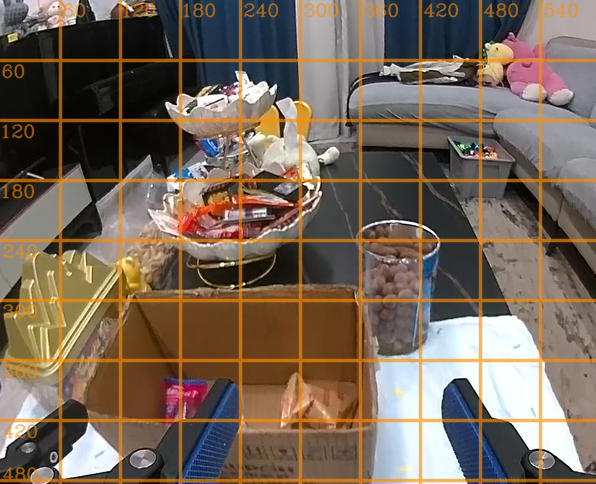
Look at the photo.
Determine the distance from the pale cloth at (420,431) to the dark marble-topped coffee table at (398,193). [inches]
approximately 23 inches
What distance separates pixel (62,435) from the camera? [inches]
approximately 5 inches
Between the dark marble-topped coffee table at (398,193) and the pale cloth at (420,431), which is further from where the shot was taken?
the dark marble-topped coffee table
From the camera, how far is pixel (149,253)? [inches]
approximately 27 inches
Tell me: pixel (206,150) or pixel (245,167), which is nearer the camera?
pixel (245,167)
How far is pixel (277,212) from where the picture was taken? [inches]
approximately 22 inches
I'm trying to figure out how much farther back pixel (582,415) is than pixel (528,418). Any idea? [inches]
approximately 13 inches
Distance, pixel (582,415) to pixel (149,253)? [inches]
approximately 41 inches
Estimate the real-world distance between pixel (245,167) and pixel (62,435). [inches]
approximately 26 inches
